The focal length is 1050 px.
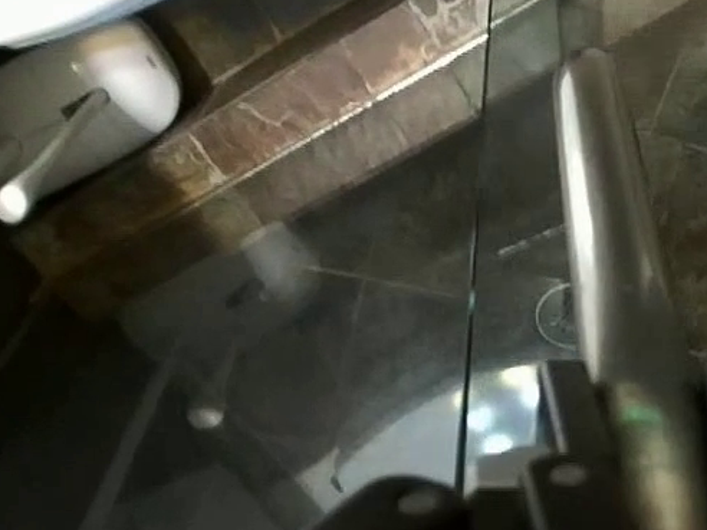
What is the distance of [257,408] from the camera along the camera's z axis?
128.5cm

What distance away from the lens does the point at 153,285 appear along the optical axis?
134.6cm

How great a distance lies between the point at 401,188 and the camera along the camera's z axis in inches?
48.33

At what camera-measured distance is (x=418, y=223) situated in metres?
1.25

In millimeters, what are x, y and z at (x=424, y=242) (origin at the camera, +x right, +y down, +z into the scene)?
(87, -27, 1263)

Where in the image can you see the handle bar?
(607,204)

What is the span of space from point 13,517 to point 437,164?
0.58 metres

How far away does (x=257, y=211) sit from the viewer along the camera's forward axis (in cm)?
126.8

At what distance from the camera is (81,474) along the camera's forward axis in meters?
1.19

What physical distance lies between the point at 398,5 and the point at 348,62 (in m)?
0.08

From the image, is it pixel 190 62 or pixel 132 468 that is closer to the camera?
pixel 132 468

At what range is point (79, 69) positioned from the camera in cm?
126.2

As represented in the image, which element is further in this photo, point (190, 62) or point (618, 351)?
point (190, 62)

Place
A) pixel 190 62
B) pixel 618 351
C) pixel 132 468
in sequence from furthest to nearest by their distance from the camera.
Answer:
pixel 190 62, pixel 132 468, pixel 618 351

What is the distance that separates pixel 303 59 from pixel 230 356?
1.321ft

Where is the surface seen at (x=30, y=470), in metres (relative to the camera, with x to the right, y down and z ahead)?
(-0.338, 0.219, 1.150)

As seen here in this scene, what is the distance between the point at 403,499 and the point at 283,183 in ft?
3.72

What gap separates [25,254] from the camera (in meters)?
1.33
